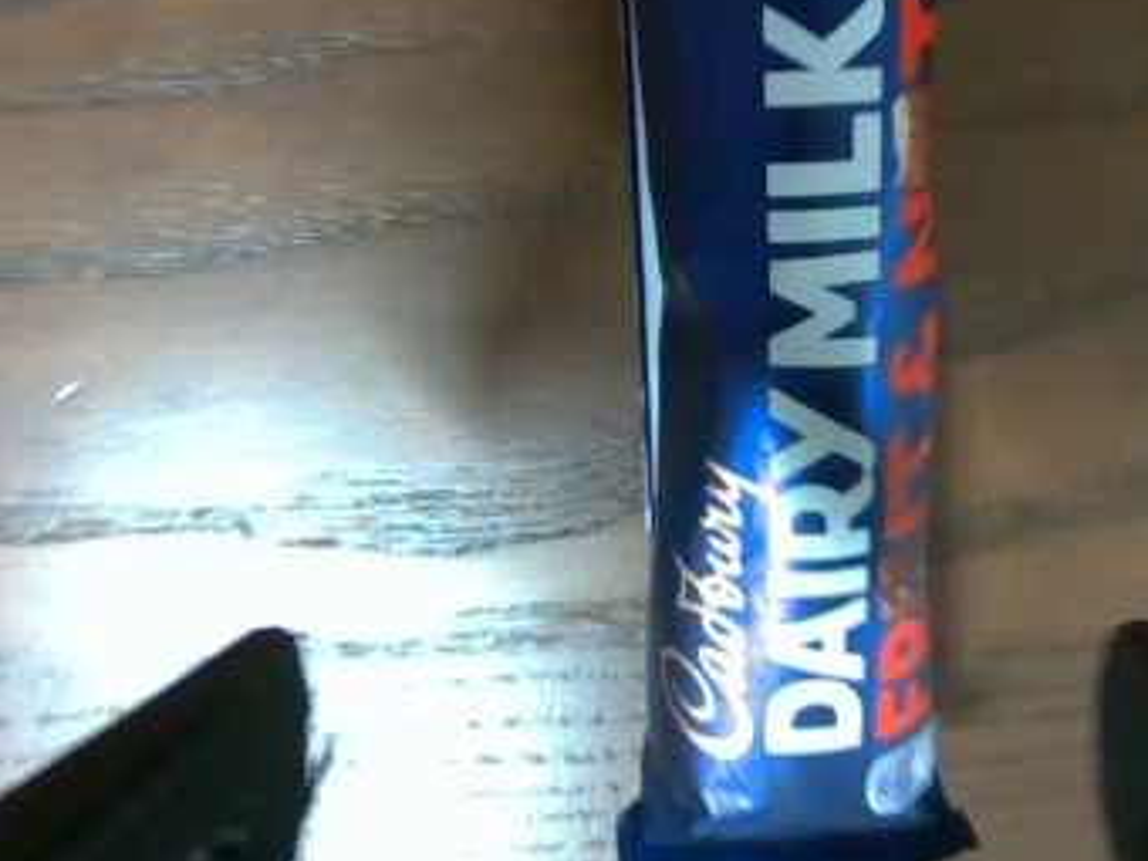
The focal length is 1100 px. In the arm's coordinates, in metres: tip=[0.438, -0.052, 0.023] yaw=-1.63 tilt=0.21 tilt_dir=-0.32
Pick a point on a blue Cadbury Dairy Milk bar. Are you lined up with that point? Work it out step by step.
Blue Cadbury Dairy Milk bar: pixel (781, 315)
Going straight down, the gripper lands at: (681, 644)
Gap right in the picture ≈ 0.008 m
Gap up in the picture ≈ 0.035 m
Picture right, in the arm's axes = (cos(yaw), sin(yaw)) = (cos(-1.63), sin(-1.63)) = (-0.059, -0.998)
Picture up, in the arm's axes = (-sin(yaw), cos(yaw)) = (0.998, -0.059)
Move = gap right · picture right + gap up · picture up = 0.008 · (-0.059, -0.998) + 0.035 · (0.998, -0.059) = (0.034, -0.010) m
Goal = tip + move = (0.438, -0.052) + (0.034, -0.010) = (0.472, -0.062) m
Length of the move = √(0.034² + (-0.010)²) = 0.035 m
Lined up (within 0.02 m)? 0.035 ≥ 0.02, so no
